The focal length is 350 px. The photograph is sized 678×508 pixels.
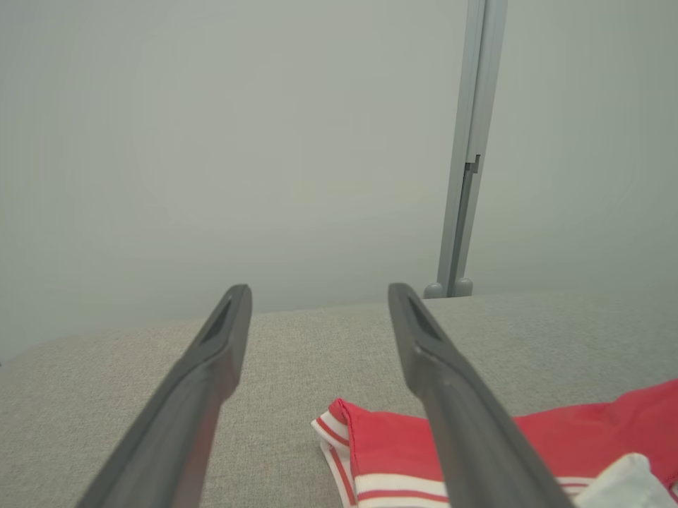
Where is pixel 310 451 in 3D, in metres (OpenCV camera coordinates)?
(-0.019, 0.137, 0.231)

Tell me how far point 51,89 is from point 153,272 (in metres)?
0.347

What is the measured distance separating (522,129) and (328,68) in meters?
0.389

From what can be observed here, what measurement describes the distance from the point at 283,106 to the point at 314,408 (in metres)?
0.509

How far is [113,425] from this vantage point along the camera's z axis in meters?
0.254

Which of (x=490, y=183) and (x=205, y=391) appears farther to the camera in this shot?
(x=490, y=183)

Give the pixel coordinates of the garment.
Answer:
(616,430)

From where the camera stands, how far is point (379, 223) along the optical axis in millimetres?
697

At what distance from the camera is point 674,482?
189 mm

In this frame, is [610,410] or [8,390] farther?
[8,390]

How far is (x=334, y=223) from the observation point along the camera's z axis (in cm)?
68.4

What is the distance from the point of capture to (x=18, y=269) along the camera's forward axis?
0.630 m

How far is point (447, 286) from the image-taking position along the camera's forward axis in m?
0.781

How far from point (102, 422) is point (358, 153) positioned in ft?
1.801

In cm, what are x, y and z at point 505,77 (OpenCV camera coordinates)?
(30.3, -32.2, 63.7)

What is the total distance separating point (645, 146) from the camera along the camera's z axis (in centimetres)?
71.0

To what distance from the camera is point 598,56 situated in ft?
2.091

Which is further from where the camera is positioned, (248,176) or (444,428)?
(248,176)
